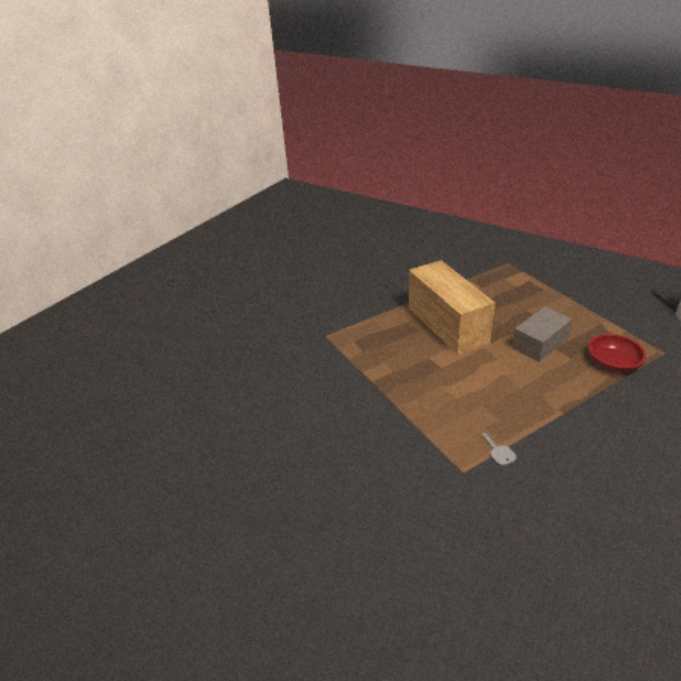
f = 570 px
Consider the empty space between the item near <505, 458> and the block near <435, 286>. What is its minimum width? 161 mm
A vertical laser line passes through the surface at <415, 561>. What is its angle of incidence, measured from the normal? 0°
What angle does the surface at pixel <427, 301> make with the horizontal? 90°
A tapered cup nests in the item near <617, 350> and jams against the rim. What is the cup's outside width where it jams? 70 mm
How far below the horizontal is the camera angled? 37°
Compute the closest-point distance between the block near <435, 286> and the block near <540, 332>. 33 mm
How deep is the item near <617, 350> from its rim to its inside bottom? 16 mm
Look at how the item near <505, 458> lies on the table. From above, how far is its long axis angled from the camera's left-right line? 67°
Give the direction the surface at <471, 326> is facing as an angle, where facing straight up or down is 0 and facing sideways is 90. 90°
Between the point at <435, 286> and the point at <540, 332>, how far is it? 168 mm
